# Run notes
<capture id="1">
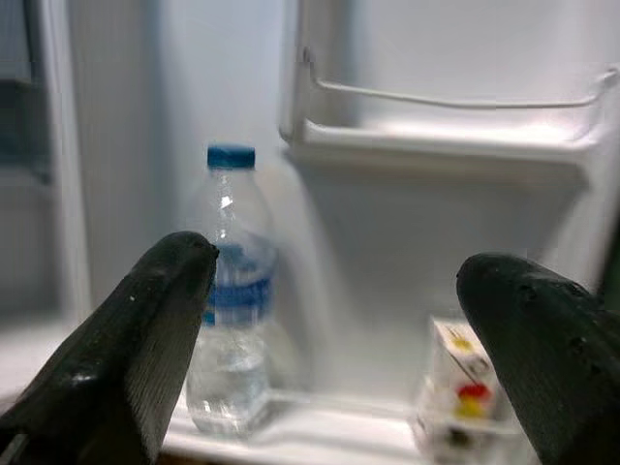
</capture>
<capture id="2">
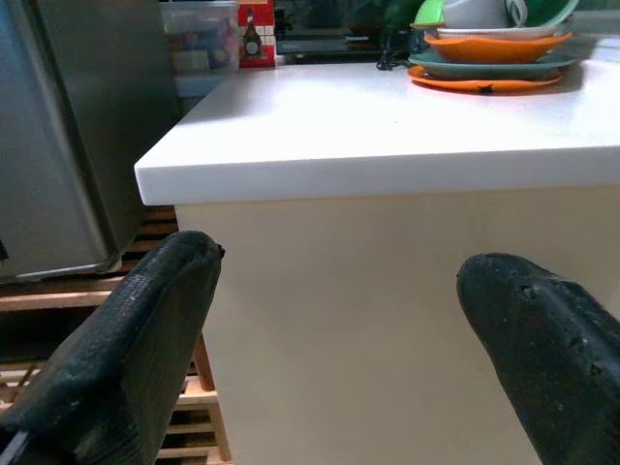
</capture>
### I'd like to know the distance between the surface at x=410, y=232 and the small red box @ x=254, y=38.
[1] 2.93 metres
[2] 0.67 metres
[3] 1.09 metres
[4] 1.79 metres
[2] 0.67 metres

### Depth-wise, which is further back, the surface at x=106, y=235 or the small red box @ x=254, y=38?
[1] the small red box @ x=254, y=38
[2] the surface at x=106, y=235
[1] the small red box @ x=254, y=38

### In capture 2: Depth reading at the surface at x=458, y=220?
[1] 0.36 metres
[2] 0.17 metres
[1] 0.36 metres

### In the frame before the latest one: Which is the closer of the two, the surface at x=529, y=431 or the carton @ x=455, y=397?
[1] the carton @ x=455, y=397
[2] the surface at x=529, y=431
[2] the surface at x=529, y=431

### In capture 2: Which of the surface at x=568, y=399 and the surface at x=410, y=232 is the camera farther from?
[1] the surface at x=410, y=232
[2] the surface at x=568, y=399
[1] the surface at x=410, y=232

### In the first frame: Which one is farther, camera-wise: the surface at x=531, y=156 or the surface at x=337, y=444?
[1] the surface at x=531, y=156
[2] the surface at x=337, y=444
[2] the surface at x=337, y=444

